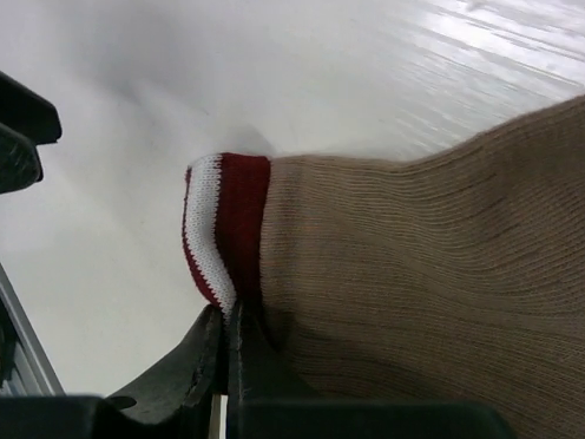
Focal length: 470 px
Width-wise, the red-white striped cuff comes in at 0.9 in.
The estimate for the length of the red-white striped cuff is 1.8 in.
The sock appears at a camera distance of 4.0 in.
